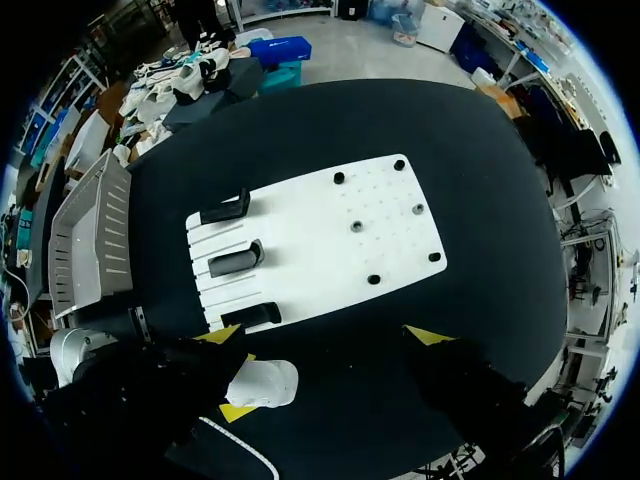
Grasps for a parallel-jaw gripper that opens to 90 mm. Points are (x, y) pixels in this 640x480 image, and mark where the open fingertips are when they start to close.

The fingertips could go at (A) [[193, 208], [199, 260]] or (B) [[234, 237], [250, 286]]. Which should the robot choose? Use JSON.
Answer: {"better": "B", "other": "misses"}

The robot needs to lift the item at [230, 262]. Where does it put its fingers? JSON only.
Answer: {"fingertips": [[237, 243], [247, 280]]}

